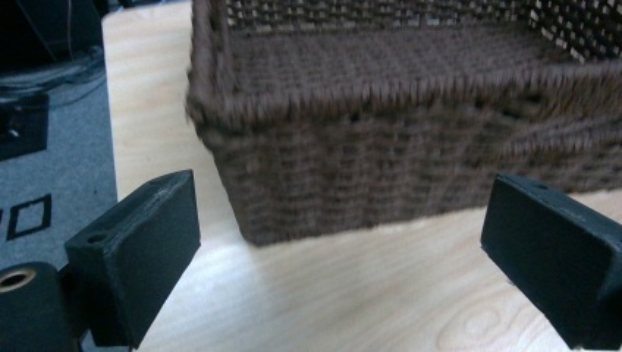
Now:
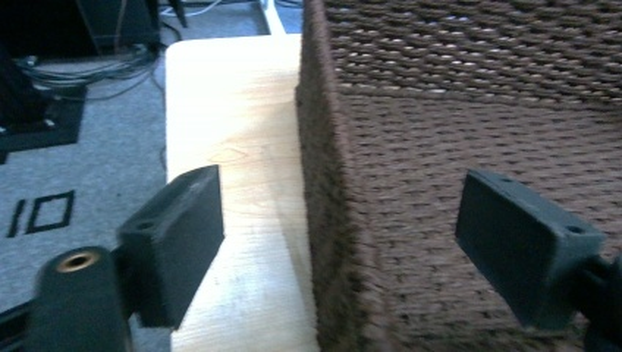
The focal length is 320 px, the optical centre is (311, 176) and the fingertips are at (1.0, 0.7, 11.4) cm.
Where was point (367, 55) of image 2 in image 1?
out of view
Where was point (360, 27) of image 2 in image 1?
out of view
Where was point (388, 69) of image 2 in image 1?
[298, 6]
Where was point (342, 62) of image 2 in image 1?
[256, 4]
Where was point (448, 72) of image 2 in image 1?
[353, 4]
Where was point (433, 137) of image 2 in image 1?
[345, 60]
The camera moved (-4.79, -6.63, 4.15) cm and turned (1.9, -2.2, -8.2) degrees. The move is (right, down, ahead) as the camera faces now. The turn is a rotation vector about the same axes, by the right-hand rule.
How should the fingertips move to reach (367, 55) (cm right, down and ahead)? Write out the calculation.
In image 1: out of view, so can't triangulate
Depth ≈ 29.0 cm
Right of the camera = (x − centre x) × depth ÷ focal length = (367 − 311) × 29.0 ÷ 320 = 5.1 cm
Down from the camera = (y − centre y) × depth ÷ focal length = (55 − 176) × 29.0 ÷ 320 = -11.0 cm
From the fingertips = (right, down, depth) − fingertips = (5.1, -11.0, 29.0) − (1.0, 0.7, 11.4) = (4.1, -11.7, 17.6) cm
Between the fingers? no
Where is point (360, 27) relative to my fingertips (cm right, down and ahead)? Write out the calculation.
In image 1: out of view, so can't triangulate
Depth ≈ 27.2 cm
Right of the camera = (x − centre x) × depth ÷ focal length = (360 − 311) × 27.2 ÷ 320 = 4.2 cm
Down from the camera = (y − centre y) × depth ÷ focal length = (27 − 176) × 27.2 ÷ 320 = -12.7 cm
From the fingertips = (right, down, depth) − fingertips = (4.2, -12.7, 27.2) − (1.0, 0.7, 11.4) = (3.2, -13.4, 15.8) cm
Between the fingers? no
